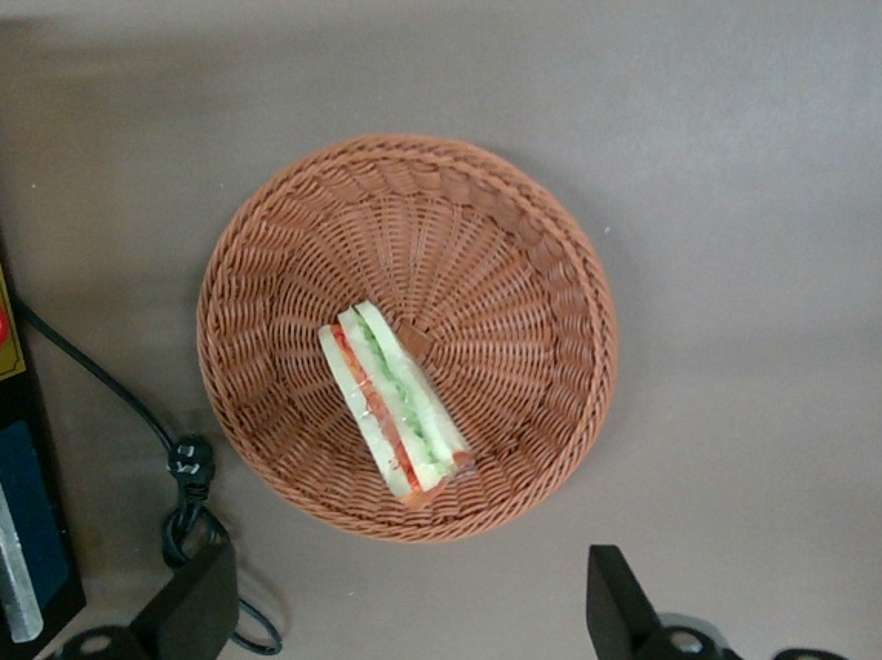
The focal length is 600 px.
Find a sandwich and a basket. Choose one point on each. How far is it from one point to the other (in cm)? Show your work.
Sandwich: at (394, 400), depth ≈ 39.1 cm
Basket: at (519, 246), depth ≈ 42.9 cm
Difference in the image plane ≈ 13.7 cm
Depth difference = 42.9 - 39.1 = 3.8 cm
Straight-line distance = √(difference in the image plane² + depth difference²) = √(13.7² + 3.8²) = 14.2 cm
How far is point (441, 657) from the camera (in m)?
0.559
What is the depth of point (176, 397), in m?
0.496
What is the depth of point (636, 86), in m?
0.406
